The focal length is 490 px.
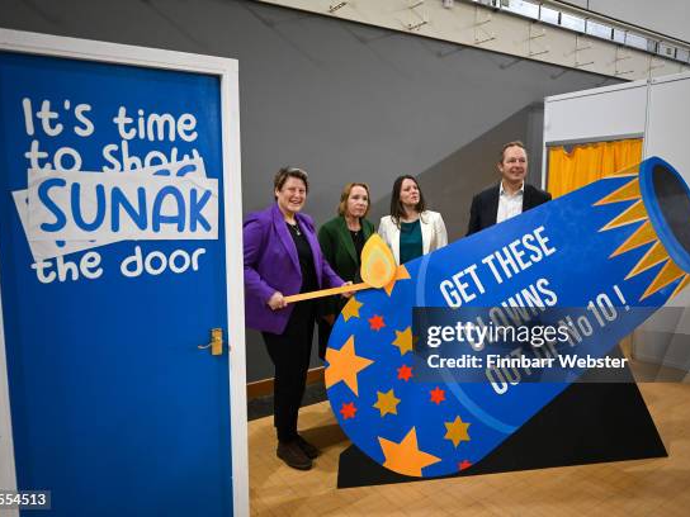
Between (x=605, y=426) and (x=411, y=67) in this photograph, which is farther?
(x=411, y=67)

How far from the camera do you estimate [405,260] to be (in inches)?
105

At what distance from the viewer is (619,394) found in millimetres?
2198

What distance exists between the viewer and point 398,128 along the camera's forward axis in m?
3.69

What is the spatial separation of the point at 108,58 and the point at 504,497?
221cm

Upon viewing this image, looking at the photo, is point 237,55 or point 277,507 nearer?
point 277,507

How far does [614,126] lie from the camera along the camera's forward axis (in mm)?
3894

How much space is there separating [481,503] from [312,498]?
719 mm

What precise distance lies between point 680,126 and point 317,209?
2.65 metres

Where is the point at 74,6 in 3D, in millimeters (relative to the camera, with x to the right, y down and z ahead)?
(-1363, -1268, 2436)

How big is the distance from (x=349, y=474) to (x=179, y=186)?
55.7 inches

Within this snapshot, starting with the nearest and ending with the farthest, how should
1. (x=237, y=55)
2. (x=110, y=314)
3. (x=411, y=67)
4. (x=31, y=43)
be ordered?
1. (x=31, y=43)
2. (x=110, y=314)
3. (x=237, y=55)
4. (x=411, y=67)

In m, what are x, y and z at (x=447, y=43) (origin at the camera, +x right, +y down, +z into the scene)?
(0.80, -1.68, 3.80)

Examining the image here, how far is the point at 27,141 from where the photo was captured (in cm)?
129

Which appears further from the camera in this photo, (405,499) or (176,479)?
(405,499)

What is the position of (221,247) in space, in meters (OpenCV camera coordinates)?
(-0.41, -0.04, 1.61)

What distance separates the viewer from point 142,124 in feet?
4.70

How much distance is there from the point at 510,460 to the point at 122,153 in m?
2.05

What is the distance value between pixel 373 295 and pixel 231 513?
0.96m

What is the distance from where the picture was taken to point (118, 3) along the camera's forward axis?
2.54 metres

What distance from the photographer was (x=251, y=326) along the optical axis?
223cm

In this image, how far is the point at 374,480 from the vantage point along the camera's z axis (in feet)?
7.01

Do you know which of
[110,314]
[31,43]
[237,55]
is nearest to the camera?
[31,43]
